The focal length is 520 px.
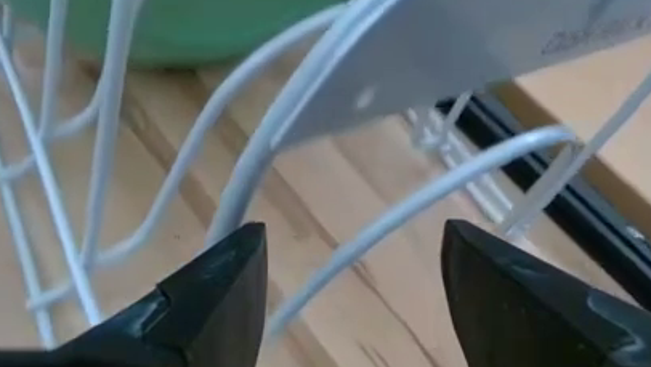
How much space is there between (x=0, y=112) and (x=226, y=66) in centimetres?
13.6

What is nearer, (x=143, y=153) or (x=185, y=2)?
(x=185, y=2)

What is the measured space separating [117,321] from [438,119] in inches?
13.13

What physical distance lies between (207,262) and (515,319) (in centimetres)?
4.8

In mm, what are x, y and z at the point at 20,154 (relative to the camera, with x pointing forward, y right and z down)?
(265, -160, -15)

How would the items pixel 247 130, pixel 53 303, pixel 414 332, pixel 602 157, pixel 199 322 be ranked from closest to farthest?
1. pixel 199 322
2. pixel 53 303
3. pixel 414 332
4. pixel 247 130
5. pixel 602 157

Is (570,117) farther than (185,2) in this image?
Yes

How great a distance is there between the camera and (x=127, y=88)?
0.309 metres

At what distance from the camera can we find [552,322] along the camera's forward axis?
69 millimetres

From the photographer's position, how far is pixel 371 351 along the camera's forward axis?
26.4 centimetres

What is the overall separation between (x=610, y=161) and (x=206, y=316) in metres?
0.421

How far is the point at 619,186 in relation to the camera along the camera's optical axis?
1.339 ft

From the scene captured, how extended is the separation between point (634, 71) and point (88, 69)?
0.481m

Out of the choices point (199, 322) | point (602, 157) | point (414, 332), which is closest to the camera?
point (199, 322)

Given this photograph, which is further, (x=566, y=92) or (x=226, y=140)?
(x=566, y=92)

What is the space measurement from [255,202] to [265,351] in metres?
0.081

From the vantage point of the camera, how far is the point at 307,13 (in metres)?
0.301

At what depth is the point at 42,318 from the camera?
224mm

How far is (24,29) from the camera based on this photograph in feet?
1.013

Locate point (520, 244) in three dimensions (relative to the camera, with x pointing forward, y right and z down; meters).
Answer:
(0.329, 0.120, 0.037)

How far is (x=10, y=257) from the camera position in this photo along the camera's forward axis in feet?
0.771

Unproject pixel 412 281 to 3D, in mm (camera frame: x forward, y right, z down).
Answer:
(293, 48, 54)

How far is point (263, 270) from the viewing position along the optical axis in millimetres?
100
